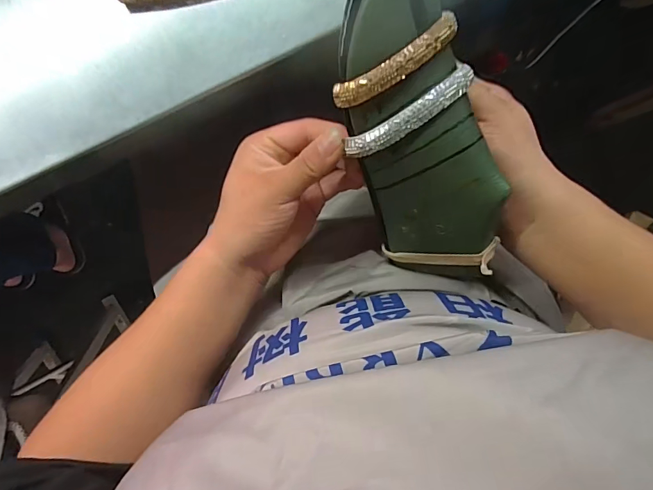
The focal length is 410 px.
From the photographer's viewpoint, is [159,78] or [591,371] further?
[159,78]

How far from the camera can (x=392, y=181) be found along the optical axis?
28.5cm

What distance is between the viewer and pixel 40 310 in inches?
45.63

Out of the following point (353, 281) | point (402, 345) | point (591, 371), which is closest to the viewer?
point (591, 371)

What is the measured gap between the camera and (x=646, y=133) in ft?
4.259

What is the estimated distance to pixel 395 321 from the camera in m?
0.250

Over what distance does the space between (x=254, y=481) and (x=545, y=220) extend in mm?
253

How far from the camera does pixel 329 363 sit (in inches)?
8.74

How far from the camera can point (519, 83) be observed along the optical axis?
109.3 centimetres

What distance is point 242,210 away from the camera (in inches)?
11.22

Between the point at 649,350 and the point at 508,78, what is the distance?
107.8 cm

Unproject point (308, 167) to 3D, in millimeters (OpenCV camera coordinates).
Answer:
(-13, -51, 277)

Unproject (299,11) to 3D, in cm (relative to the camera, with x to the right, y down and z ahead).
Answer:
(-2.0, -16.5, 29.8)

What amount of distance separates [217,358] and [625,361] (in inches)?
9.73

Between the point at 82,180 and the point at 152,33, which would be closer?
the point at 152,33

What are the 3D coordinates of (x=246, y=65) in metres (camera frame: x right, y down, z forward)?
(-0.058, -0.128, 0.299)

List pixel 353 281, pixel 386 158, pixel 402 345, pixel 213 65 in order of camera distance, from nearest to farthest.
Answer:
pixel 402 345 < pixel 386 158 < pixel 213 65 < pixel 353 281

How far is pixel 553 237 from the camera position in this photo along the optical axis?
0.295m

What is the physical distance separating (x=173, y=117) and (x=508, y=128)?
37.0cm

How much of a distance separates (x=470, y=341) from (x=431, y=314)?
3.6 cm

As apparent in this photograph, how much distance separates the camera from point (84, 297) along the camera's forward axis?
1243 mm

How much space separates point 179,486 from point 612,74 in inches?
51.64

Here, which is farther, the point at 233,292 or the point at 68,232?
the point at 68,232
